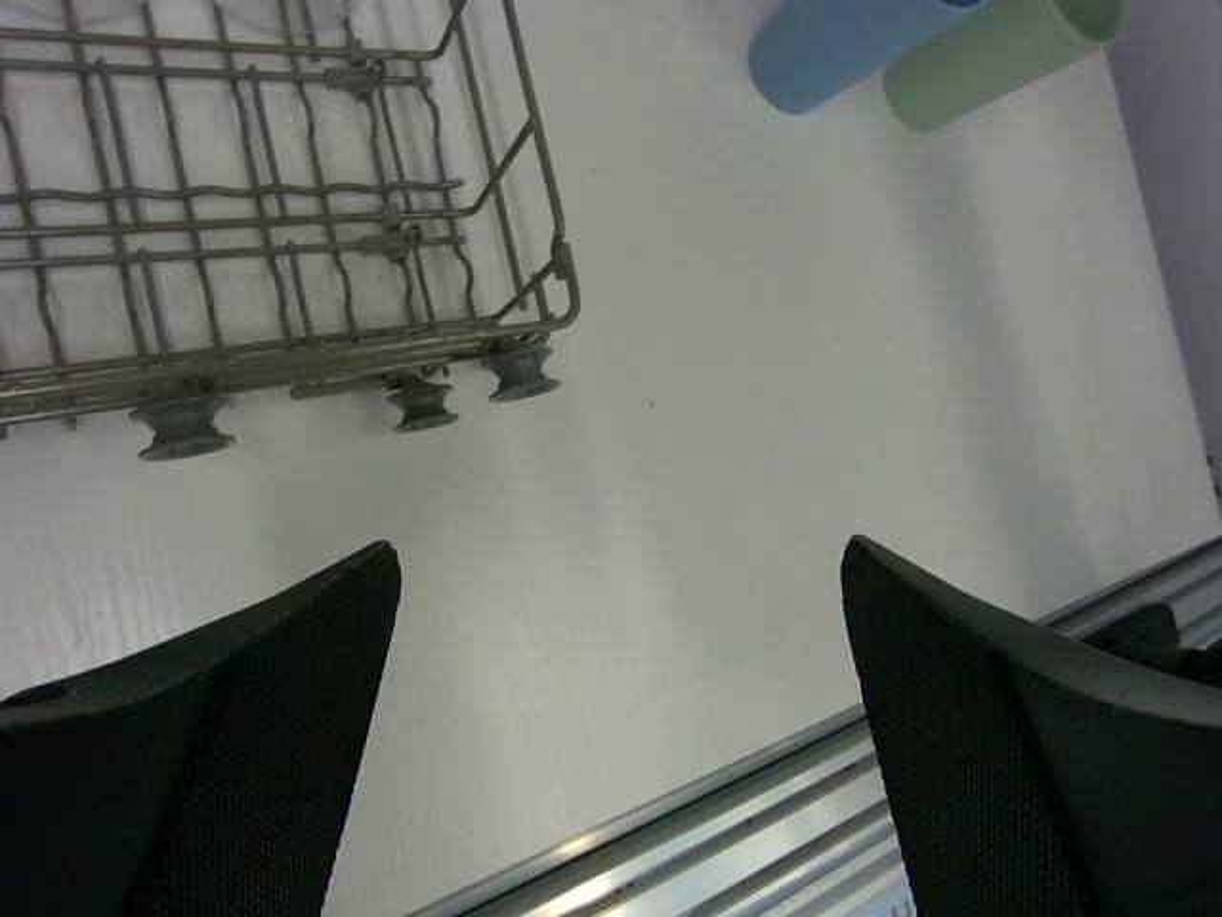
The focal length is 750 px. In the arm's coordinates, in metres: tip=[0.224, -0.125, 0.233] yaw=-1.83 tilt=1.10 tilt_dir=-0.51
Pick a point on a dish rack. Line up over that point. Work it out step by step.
Dish rack: at (243, 209)
Going straight down, the gripper lands at: (411, 575)
Gap right in the picture ≈ -0.083 m
Gap up in the picture ≈ 0.163 m
Picture right, in the arm's axes = (cos(yaw), sin(yaw)) = (cos(-1.83), sin(-1.83)) = (-0.256, -0.967)
Picture up, in the arm's axes = (-sin(yaw), cos(yaw)) = (0.967, -0.256)
Move = gap right × picture right + gap up × picture up = -0.083 × (-0.256, -0.967) + 0.163 × (0.967, -0.256) = (0.179, 0.039) m
Target = tip + move = (0.224, -0.125) + (0.179, 0.039) = (0.403, -0.086) m
Distance to move = √(0.179² + 0.039²) = 0.183 m
Lined up before the move (within 0.02 m)? 0.183 ≥ 0.02, so no
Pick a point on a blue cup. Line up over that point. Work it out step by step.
Blue cup: at (821, 46)
Going straight down, the gripper lands at: (411, 575)
Gap right in the picture ≈ 0.210 m
Gap up in the picture ≈ 0.303 m
Picture right, in the arm's axes = (cos(yaw), sin(yaw)) = (cos(-1.83), sin(-1.83)) = (-0.256, -0.967)
Picture up, in the arm's axes = (-sin(yaw), cos(yaw)) = (0.967, -0.256)
Move = gap right × picture right + gap up × picture up = 0.210 × (-0.256, -0.967) + 0.303 × (0.967, -0.256) = (0.239, -0.281) m
Target = tip + move = (0.224, -0.125) + (0.239, -0.281) = (0.463, -0.406) m
Distance to move = √(0.239² + (-0.281)²) = 0.369 m
Lined up before the move (within 0.02 m)? 0.369 ≥ 0.02, so no
